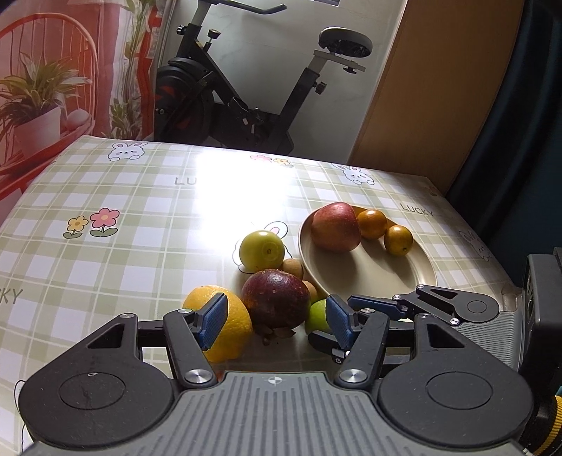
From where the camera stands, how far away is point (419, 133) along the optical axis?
599 millimetres

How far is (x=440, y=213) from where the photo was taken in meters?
0.510

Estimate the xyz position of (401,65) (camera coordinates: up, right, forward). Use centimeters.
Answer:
(43.7, 31.8, 50.2)

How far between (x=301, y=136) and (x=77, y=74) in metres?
1.143

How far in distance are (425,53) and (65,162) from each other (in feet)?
2.733

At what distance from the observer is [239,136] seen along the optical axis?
1.129 meters

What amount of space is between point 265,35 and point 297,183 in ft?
3.571

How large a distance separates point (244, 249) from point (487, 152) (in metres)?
0.694

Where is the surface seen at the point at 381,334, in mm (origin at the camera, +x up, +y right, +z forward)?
(-33, 36, 81)

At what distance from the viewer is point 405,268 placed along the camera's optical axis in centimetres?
33.7

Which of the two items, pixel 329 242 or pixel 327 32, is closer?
pixel 329 242

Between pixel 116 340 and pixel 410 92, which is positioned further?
pixel 410 92

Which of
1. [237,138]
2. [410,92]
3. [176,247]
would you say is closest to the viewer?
[176,247]

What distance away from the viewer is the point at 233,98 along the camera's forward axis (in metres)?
0.833

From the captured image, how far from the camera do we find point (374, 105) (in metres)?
0.596

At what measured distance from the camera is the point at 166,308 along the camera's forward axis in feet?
0.750

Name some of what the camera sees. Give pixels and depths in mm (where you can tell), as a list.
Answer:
- checked worktop (105, 253): 252 mm
- small tan fruit (293, 268)
- red apple (335, 228): 296 mm
- green fruit (318, 314): 215 mm
- dark purple fruit (276, 298): 204 mm
- cream plate (369, 270): 320 mm

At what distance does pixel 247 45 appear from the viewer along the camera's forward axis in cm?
107.9
